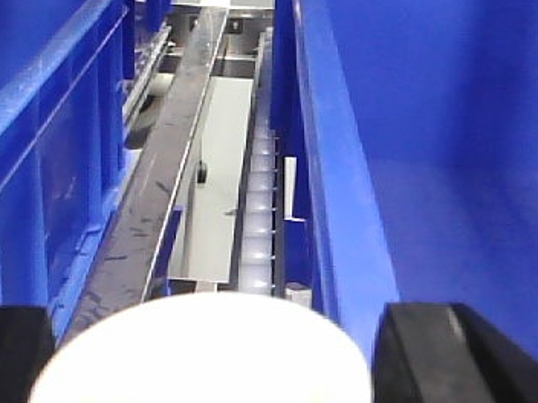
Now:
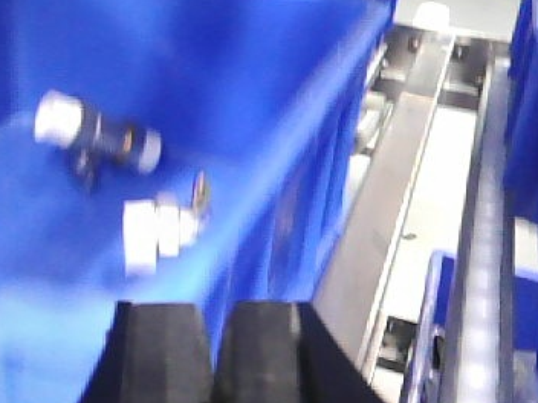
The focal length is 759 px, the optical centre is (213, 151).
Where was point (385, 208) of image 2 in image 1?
[166, 157]
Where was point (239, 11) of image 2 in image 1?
out of view
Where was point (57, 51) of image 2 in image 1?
out of view
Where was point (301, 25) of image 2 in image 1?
out of view
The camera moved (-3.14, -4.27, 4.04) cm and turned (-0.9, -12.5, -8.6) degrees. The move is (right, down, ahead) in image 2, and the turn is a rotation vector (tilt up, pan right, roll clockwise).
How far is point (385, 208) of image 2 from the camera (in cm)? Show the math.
In image 1: (166, 157)
Lens distortion: small
Corrected for the turn = (166, 157) rotated by (0.9, 12.5, 8.6) degrees = (333, 150)
Disparity in y = 150 - 208 = -58 px
Pixels from centre = 150 - 151 = -1 px
Depth = (focal length · move down - pixels from centre · move ahead) / disparity = (759 · (-4.27) - (-1) · 4.04) / (-58) = (-3240.93 - (-4.04)) / (-58) = -3236.89 / (-58) = 55.8 cm
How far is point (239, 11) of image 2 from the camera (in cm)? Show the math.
In image 1: out of view, so can't triangulate
Depth by eye ≈ 57.1 cm
